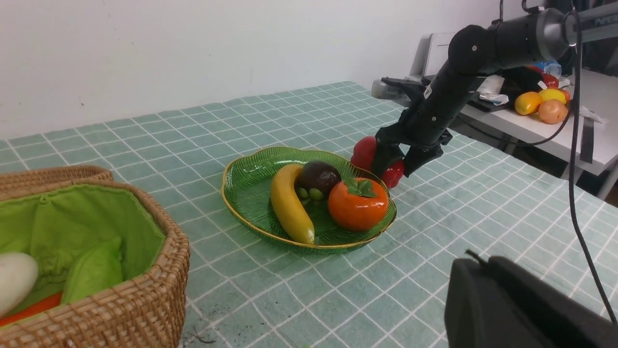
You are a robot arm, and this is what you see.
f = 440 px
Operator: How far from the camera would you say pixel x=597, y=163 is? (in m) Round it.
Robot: 1.05 m
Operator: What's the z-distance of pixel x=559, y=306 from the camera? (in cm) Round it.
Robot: 9 cm
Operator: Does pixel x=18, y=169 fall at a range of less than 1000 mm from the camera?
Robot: yes
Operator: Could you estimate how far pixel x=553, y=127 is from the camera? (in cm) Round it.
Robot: 123 cm
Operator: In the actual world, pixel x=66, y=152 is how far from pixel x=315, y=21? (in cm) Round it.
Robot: 58 cm
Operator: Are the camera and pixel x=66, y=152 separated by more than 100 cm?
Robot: no
